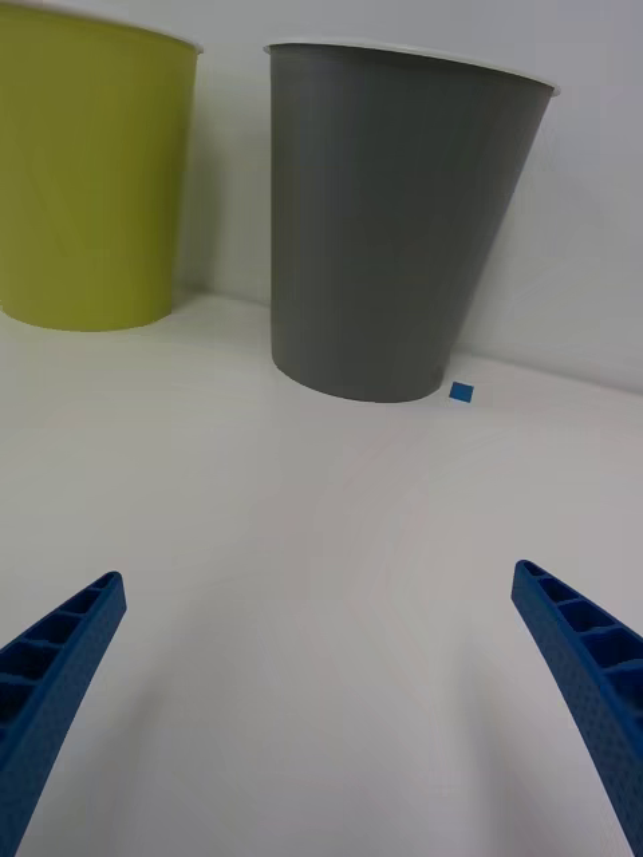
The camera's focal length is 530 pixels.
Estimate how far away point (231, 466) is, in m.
0.317
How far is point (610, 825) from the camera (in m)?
0.171
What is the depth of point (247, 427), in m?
0.359
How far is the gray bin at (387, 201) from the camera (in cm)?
34.0
